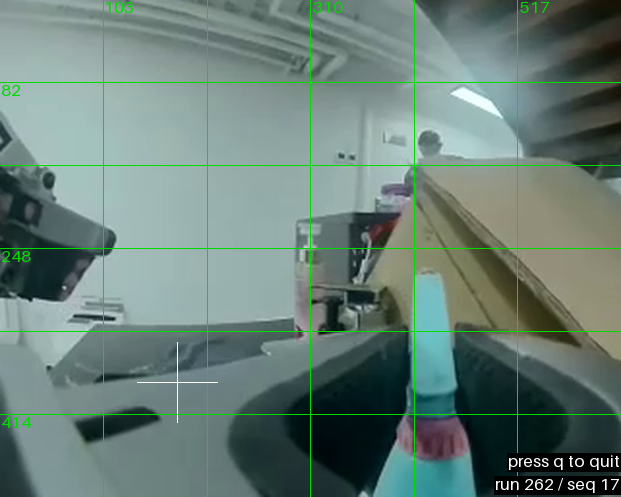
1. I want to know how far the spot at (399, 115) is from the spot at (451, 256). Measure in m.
Roughly 2.83 metres in a straight line.
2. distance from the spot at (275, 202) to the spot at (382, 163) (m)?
Just about 1.03 metres.
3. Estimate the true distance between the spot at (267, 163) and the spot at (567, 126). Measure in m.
Straight line: 2.29 metres.
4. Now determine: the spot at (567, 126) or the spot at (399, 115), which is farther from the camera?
That's the spot at (399, 115).
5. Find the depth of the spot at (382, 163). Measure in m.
The depth is 2.62 metres.
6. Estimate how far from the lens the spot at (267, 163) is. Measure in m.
Maybe 2.42 metres.
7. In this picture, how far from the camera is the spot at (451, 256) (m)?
Roughly 0.23 metres from the viewpoint.
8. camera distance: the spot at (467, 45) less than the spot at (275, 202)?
Yes
